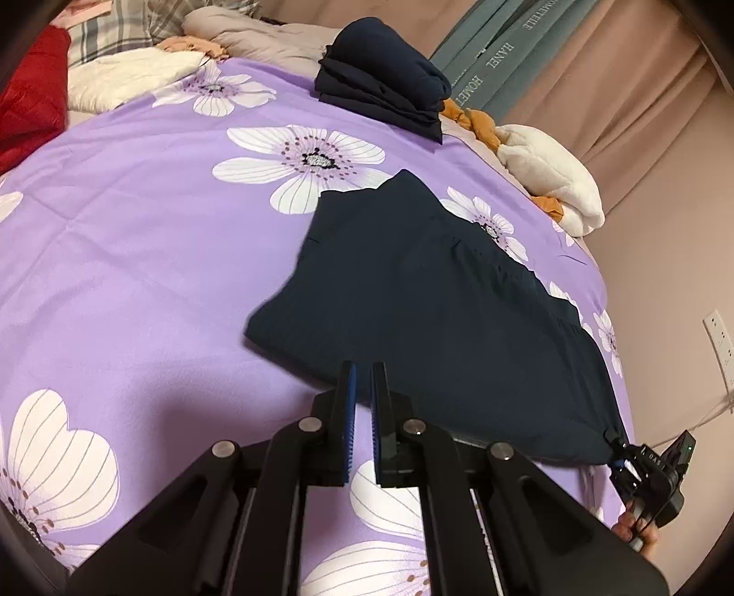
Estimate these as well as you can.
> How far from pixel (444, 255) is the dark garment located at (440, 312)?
Roughly 8.5 cm
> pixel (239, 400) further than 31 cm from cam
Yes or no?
No
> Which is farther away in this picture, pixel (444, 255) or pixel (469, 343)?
Pixel (444, 255)
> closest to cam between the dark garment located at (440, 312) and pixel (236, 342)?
Pixel (236, 342)
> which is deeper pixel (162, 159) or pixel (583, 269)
Pixel (583, 269)
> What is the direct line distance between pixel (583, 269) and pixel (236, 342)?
Roughly 92.8 cm
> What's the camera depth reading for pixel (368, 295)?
Roughly 22.3 cm
